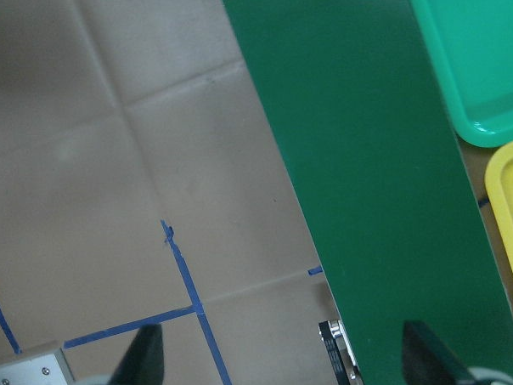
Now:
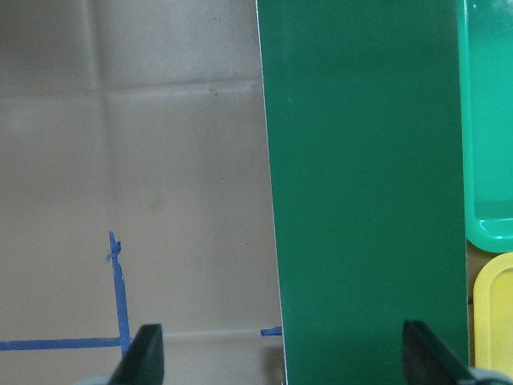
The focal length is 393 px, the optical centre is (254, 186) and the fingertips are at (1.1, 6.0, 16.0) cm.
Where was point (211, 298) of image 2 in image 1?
[258, 254]
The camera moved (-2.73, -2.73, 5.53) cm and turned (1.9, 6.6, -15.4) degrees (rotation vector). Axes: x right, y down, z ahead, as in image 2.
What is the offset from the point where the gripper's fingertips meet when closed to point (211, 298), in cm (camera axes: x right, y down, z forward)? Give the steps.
Same point in image 1: (258, 254)
Lens distortion: small
Corrected for the turn = (258, 254) rotated by (-1.9, -6.6, 15.4) degrees = (193, 260)
Parallax in y = 260 - 298 = -38 px
Pixels from centre = 260 - 186 = 74 px
Depth = (focal length * move down - pixels from centre * move ahead) / parallax = (393 * (-2.73) - 74 * 5.53) / (-38) = (-1072.89 - 409.22) / (-38) = -1482.11 / (-38) = 39.0 cm
Right of the camera = (x - centre x) * depth / focal length = (211 - 254) * 39.0 / 393 = -4.3 cm
Down from the camera = (y - centre y) * depth / focal length = (298 - 186) * 39.0 / 393 = 11.1 cm
Offset = (right, down, depth) - fingertips = (-4.3, 11.1, 39.0) - (1.1, 6.0, 16.0) = (-5.4, 5.1, 23.0) cm
Between the fingers? no
